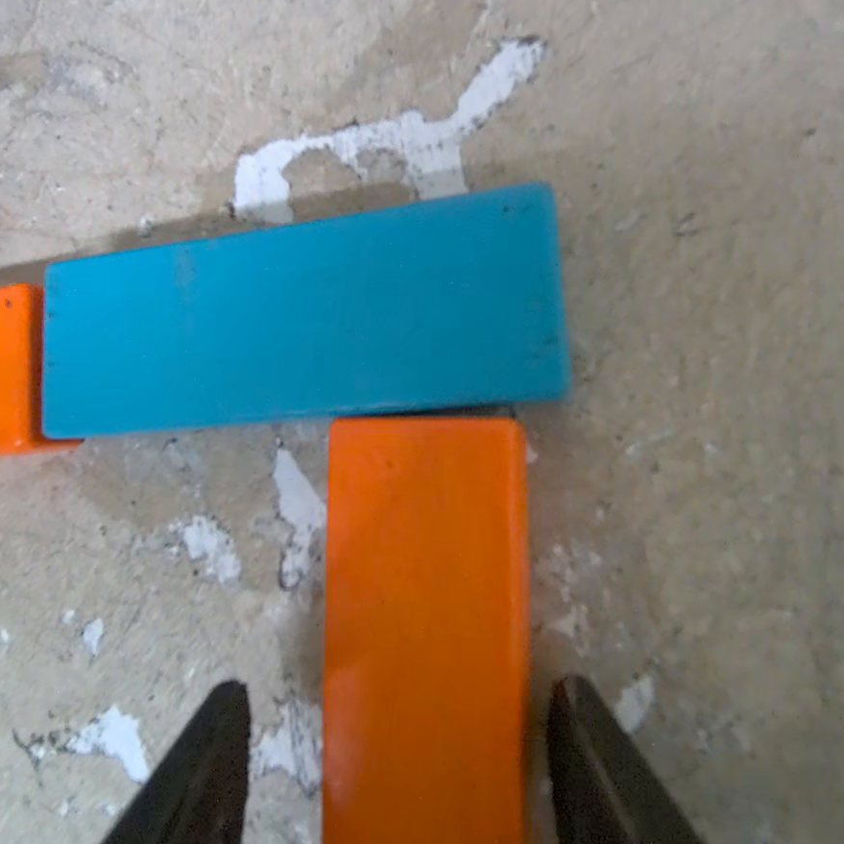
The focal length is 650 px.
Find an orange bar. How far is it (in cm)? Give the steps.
Position in the image: (429, 480)
Edge pixels: (325, 672), (527, 672)
Span in the image = 527 - 325 = 202 px
Actual span ≈ 2.9 cm
Distance = focal length * actual span / span in the image = 650 * 2.9 / 202 = 9.3 cm
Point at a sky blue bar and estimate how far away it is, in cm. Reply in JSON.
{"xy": [384, 312], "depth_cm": 9.8}
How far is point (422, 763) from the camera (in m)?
0.09
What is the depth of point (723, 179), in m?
0.10
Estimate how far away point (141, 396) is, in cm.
10.8
